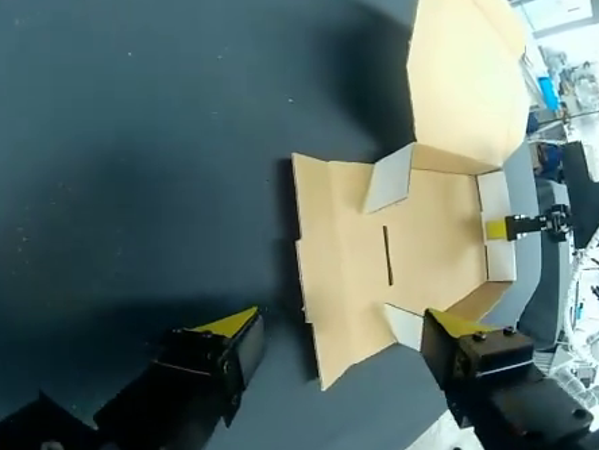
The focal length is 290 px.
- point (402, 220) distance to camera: 217 mm
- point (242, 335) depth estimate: 91 mm
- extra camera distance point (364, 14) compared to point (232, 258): 73 mm
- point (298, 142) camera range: 171 mm
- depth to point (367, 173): 199 mm
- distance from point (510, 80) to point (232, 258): 313 mm
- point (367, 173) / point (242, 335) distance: 148 mm
